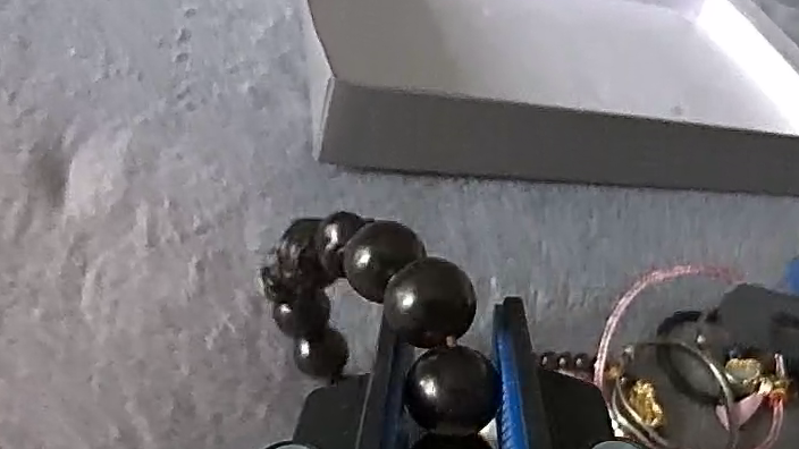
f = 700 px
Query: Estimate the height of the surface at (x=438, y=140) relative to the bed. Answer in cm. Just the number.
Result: 1.8
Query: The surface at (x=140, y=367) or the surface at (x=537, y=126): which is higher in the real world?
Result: surface at (x=537, y=126)
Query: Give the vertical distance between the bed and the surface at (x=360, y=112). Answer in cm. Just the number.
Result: 2.7
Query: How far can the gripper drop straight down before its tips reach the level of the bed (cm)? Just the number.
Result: 5.9
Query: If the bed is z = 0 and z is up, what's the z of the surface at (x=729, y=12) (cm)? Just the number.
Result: 2.0
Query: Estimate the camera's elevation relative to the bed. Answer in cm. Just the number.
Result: 16.3
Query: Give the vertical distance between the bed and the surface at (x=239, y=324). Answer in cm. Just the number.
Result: 0.0
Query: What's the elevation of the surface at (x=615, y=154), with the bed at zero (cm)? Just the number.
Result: 1.9
